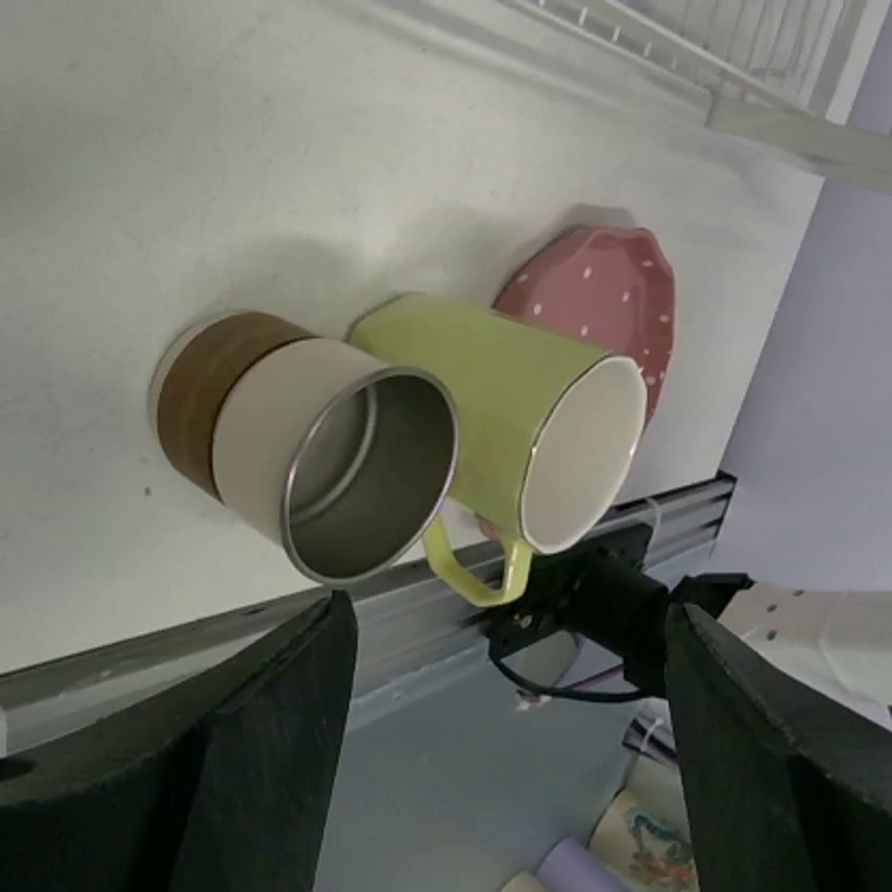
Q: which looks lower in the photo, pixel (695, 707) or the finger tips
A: pixel (695, 707)
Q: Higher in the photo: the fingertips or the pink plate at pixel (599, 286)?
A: the pink plate at pixel (599, 286)
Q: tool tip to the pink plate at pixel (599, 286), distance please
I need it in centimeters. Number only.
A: 36.2
